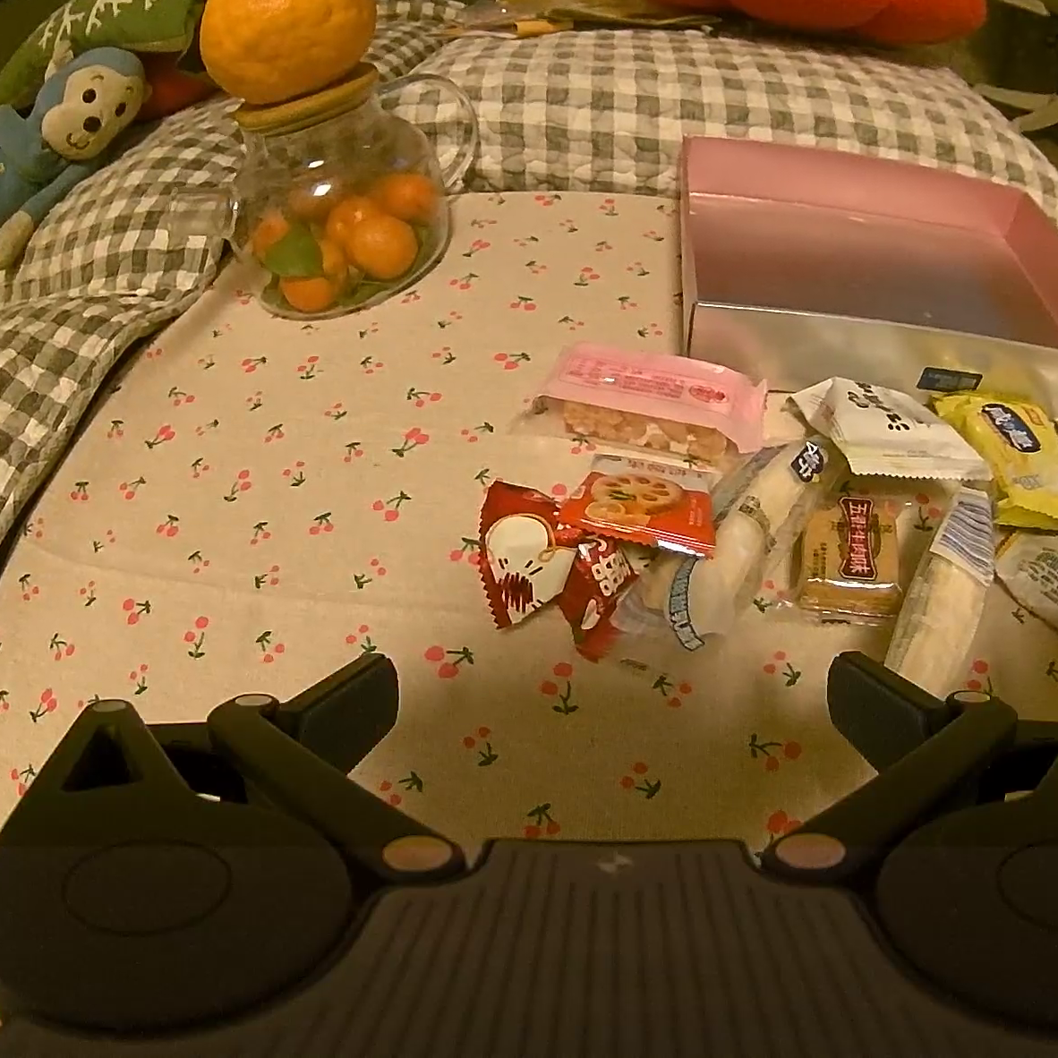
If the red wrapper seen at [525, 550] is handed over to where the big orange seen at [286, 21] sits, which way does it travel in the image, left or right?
left
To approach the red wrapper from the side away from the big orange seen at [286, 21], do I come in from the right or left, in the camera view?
right
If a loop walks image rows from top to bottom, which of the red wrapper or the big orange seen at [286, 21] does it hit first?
the big orange
